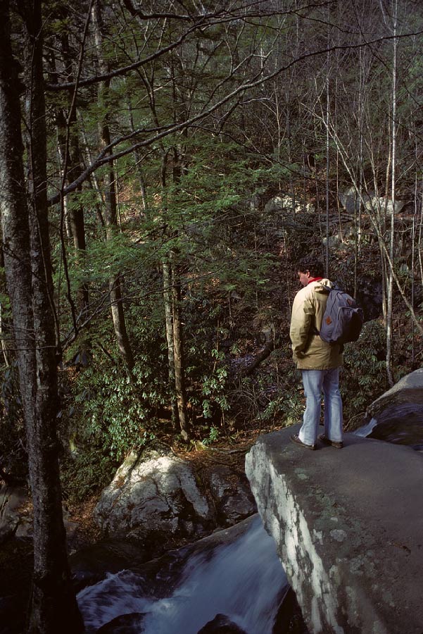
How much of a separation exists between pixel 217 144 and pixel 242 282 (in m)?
2.60

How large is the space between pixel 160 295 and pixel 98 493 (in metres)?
4.41

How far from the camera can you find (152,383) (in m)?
8.41

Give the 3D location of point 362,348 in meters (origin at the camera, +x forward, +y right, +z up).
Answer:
(9.84, 3.71, -0.77)

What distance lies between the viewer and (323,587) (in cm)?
296

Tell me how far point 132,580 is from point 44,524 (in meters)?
2.40

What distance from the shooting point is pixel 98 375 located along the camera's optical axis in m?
8.43

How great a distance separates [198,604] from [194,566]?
69cm

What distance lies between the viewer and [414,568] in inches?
106

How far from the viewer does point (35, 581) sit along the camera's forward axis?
152 inches

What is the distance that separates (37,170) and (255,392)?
715 centimetres

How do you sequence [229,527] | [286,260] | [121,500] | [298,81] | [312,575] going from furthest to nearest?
1. [298,81]
2. [286,260]
3. [121,500]
4. [229,527]
5. [312,575]

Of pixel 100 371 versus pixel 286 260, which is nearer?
pixel 100 371

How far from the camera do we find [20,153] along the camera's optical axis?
11.9ft

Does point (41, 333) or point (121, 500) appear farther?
point (121, 500)

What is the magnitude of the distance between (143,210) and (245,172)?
1.72 metres

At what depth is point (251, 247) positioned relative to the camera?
1341 centimetres

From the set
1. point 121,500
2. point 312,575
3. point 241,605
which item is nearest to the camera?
point 312,575

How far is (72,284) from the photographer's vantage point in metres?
5.87

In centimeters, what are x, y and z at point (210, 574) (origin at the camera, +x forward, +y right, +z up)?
(511, -1, -330)

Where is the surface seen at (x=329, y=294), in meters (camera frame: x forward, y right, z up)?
(4.16, 1.23, 0.23)

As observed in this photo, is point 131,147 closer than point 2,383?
Yes

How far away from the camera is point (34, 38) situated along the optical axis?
2.90m
